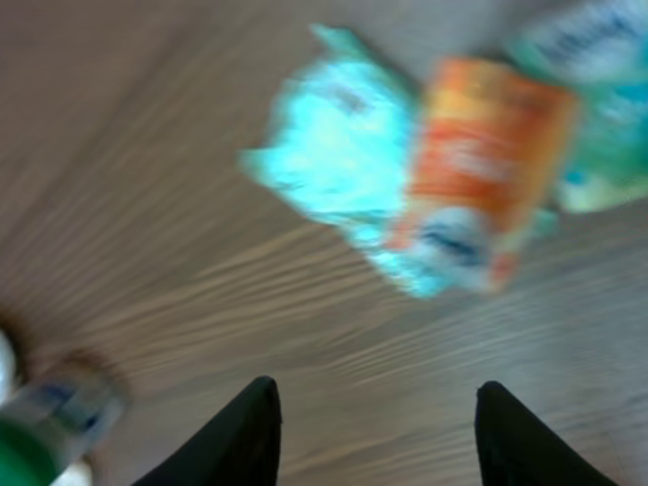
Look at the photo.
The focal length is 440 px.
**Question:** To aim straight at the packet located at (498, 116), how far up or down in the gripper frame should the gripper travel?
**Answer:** Offset is 47 mm up.

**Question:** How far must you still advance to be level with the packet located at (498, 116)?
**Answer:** Something like 84 mm.

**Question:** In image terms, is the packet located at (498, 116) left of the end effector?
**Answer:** No.

